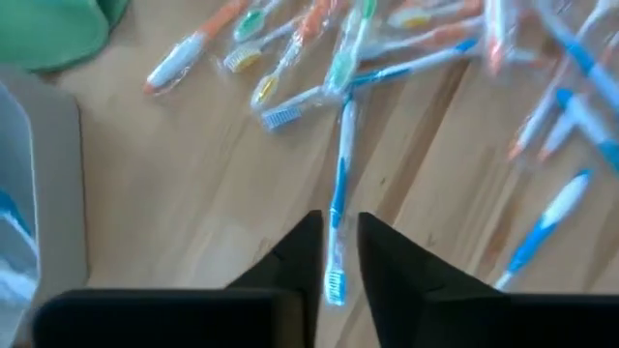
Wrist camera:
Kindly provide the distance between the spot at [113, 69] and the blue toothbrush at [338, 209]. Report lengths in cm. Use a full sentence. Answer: The vector from the spot at [113, 69] to the blue toothbrush at [338, 209] has a length of 22.1 centimeters.
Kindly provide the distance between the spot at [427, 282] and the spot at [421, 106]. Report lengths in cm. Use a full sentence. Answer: The vector from the spot at [427, 282] to the spot at [421, 106] has a length of 24.1 centimeters.
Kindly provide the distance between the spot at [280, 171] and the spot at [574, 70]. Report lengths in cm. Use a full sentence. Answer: The vector from the spot at [280, 171] to the spot at [574, 70] has a length of 27.6 centimeters.
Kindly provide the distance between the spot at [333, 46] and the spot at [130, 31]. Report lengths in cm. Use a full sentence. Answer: The vector from the spot at [333, 46] to the spot at [130, 31] has a length of 16.9 centimeters.
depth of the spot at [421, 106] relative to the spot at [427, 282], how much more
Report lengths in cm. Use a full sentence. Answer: Depth-wise, the spot at [421, 106] exceeds the spot at [427, 282] by 21.5 centimeters.
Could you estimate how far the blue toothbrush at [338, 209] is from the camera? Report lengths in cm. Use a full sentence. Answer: The camera depth at the blue toothbrush at [338, 209] is 26.8 centimeters.
